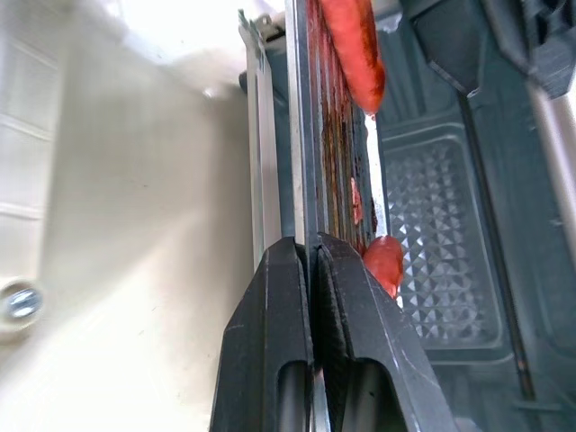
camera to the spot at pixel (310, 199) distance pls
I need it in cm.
8.4 cm

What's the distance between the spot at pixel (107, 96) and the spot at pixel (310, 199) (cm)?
14.5 cm

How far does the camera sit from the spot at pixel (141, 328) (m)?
0.167 m

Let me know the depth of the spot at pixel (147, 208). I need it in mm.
187 mm

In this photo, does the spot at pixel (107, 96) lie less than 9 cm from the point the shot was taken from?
no

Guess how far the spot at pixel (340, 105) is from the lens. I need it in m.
0.143 m

